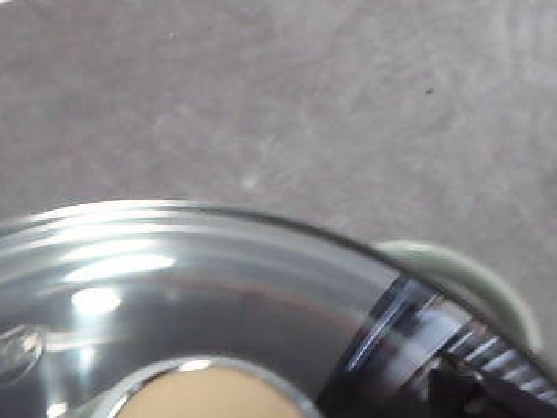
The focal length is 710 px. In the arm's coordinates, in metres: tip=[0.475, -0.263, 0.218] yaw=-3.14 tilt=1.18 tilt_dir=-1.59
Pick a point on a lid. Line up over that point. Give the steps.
Lid: pixel (54, 304)
Where the gripper would land: (191, 406)
Offset right in the image: about -0.042 m
Offset up in the image: about 0.075 m
Image right, in the arm's axes = (cos(yaw), sin(yaw)) = (cos(-3.14), sin(-3.14)) = (-1.000, -0.002)
Image up, in the arm's axes = (-sin(yaw), cos(yaw)) = (0.002, -1.000)
Move = offset right * image right + offset up * image up = -0.042 * (-1.000, -0.002) + 0.075 * (0.002, -1.000) = (0.042, -0.075) m
New position = tip + move = (0.475, -0.263) + (0.042, -0.075) = (0.517, -0.338) m
Distance to move = sqrt(0.042^2 + (-0.075)^2) = 0.086 m
Lined up before the move (within 0.02 m)? 0.086 >= 0.02, so no
